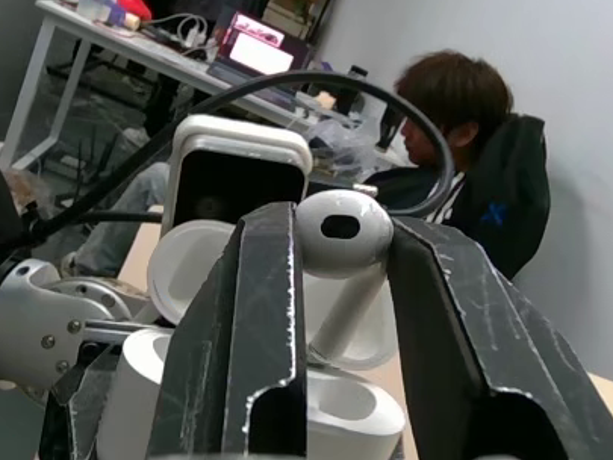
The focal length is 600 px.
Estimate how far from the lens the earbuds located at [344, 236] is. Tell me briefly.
The z-distance from the camera to the earbuds located at [344, 236] is 0.101m.

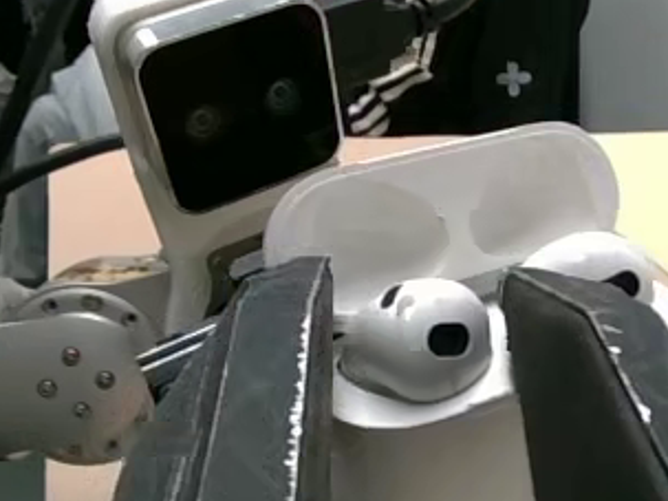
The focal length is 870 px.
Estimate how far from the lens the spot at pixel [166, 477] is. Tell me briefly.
The z-distance from the camera to the spot at pixel [166, 477] is 0.062m.

